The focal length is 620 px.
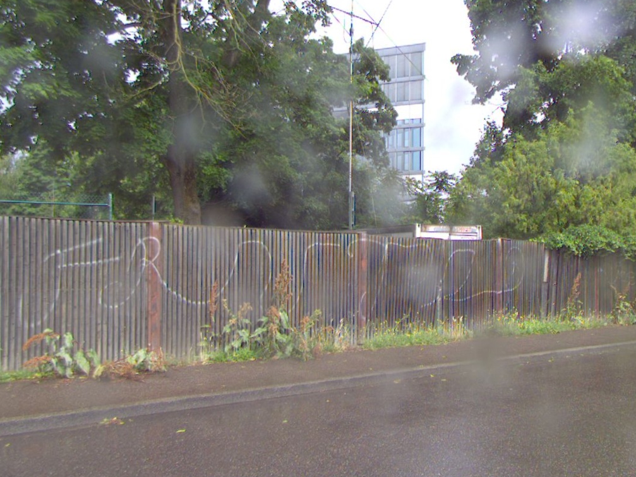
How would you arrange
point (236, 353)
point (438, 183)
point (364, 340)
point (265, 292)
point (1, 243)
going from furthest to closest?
point (438, 183)
point (364, 340)
point (265, 292)
point (236, 353)
point (1, 243)

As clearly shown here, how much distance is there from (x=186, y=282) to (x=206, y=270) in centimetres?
38

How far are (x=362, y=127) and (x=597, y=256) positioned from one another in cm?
1620

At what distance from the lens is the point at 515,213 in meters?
19.7

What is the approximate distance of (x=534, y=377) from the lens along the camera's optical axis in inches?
567

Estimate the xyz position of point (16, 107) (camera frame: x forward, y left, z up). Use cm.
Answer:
(1534, 731, 305)

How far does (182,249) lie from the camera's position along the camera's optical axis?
9.75 m

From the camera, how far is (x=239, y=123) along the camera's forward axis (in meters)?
18.1

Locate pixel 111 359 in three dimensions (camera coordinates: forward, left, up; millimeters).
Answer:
(8963, 2964, -1679)

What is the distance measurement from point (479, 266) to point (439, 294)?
1.38m

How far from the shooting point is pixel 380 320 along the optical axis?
1186 cm

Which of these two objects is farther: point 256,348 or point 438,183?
point 438,183

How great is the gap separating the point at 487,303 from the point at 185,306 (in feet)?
23.4

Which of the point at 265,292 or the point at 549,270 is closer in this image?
the point at 265,292

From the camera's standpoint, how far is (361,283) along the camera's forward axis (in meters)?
11.7

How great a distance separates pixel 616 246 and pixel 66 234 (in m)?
14.1

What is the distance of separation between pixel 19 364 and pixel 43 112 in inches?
342

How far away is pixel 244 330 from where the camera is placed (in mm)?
10229

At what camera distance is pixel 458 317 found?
517 inches

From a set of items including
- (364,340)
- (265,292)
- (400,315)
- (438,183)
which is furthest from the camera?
(438,183)

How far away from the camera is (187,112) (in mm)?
19335

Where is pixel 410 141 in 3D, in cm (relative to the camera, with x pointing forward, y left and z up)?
(7980, -1191, 1189)

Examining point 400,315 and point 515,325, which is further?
point 515,325
